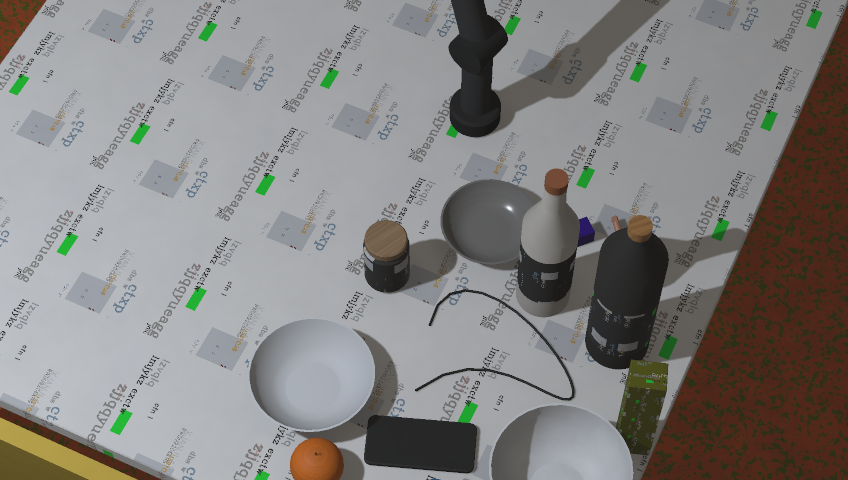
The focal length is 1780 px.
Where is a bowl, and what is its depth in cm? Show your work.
Position in the image: (311, 374)
Edge pixels: (247, 374), (374, 374)
Apparent size = 374 − 247 = 127 px
Actual size ≈ 17.1 cm
Distance from the camera = focal length × actual size ÷ apparent size = 1780 × 17.1 ÷ 127 = 239.7 cm
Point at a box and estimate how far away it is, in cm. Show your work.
Position in the image: (642, 404)
Edge pixels: (621, 402), (660, 411)
Apparent size = √((660 − 621)² + (411 − 402)²) = 40 px
Actual size ≈ 5.2 cm
Distance from the camera = focal length × actual size ÷ apparent size = 1780 × 5.2 ÷ 40 = 231.4 cm
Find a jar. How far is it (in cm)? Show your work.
Position in the image: (386, 256)
Edge pixels: (364, 256), (409, 256)
Apparent size = 409 − 364 = 45 px
Actual size ≈ 6.2 cm
Distance from the camera = focal length × actual size ÷ apparent size = 1780 × 6.2 ÷ 45 = 245.2 cm
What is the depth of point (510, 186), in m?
2.55
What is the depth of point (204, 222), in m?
2.56
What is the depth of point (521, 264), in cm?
240.0
